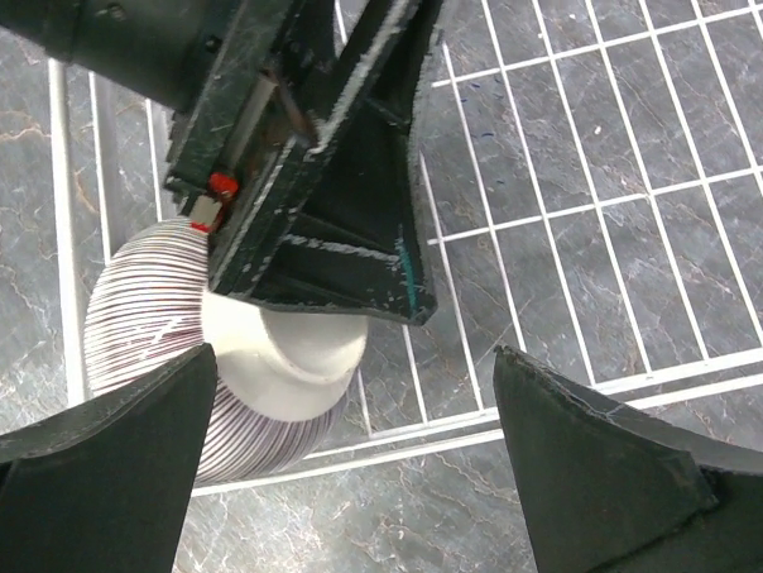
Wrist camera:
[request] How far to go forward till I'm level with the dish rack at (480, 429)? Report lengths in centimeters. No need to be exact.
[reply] That'd be 3 cm.
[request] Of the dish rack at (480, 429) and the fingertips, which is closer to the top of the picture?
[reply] The fingertips are nearer the top of the picture than the dish rack at (480, 429).
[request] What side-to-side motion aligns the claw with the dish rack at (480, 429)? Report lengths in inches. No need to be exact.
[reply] Just about 3 in to the right.
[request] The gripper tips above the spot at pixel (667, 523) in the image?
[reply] Yes.
